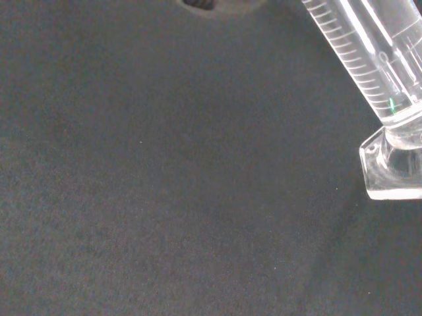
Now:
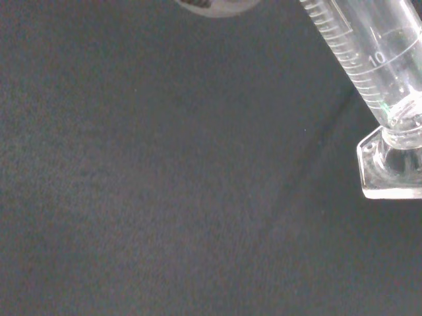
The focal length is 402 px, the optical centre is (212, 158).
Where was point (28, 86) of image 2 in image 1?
[28, 139]
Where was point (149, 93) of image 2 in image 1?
[156, 147]
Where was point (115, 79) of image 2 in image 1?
[120, 131]
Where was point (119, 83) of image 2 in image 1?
[124, 136]
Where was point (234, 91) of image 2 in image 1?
[250, 144]
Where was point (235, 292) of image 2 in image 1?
out of view
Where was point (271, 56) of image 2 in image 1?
[290, 108]
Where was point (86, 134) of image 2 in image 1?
[86, 191]
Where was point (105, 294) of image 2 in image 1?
out of view
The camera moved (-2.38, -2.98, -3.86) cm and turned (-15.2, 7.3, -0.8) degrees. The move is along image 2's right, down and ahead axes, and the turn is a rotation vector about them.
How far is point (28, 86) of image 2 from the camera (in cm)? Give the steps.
In image 1: (28, 139)
Lens distortion: small
Without the rotation = (28, 139) rotated by (15.2, -7.3, 0.8) degrees = (-49, 19)
Parallax in x = -49 - 28 = -77 px
Pixels from centre = -49 - 212 = -261 px
Depth = (focal length * move right - pixels from centre * move ahead) / parallax = (402 * (-2.38) - (-261) * (-3.86)) / (-77) = (-956.76 - 1007.46) / (-77) = -1964.22 / (-77) = 25.5 cm
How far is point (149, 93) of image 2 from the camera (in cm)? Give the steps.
In image 1: (156, 147)
Lens distortion: small
Without the rotation = (156, 147) rotated by (15.2, -7.3, 0.8) degrees = (99, 34)
Parallax in y = 34 - 93 = -59 px
Pixels from centre = 34 - 158 = -124 px
Depth = (focal length * move down - pixels from centre * move ahead) / parallax = (402 * (-2.98) - (-124) * (-3.86)) / (-59) = (-1197.96 - 478.64) / (-59) = -1676.6 / (-59) = 28.4 cm
